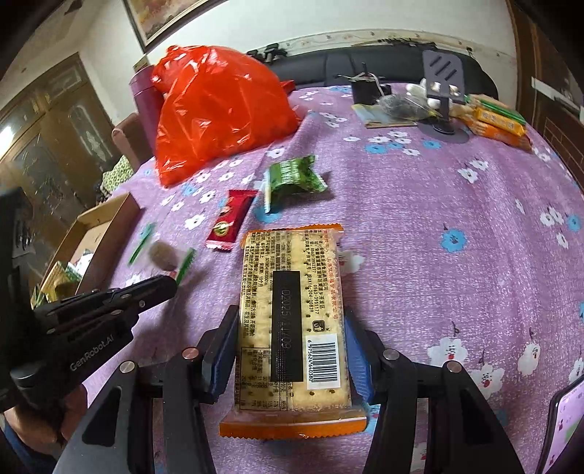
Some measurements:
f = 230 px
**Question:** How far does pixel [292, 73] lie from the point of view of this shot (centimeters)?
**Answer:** about 108.8 cm

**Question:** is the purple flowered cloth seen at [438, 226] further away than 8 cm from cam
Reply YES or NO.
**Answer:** YES

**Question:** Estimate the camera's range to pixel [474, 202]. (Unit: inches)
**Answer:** about 5.7 in

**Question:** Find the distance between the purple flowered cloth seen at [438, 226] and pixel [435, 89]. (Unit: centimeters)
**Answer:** about 21.9 cm

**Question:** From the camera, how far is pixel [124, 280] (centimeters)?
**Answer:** about 21.0 cm

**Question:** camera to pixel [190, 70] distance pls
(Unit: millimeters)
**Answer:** about 220 mm

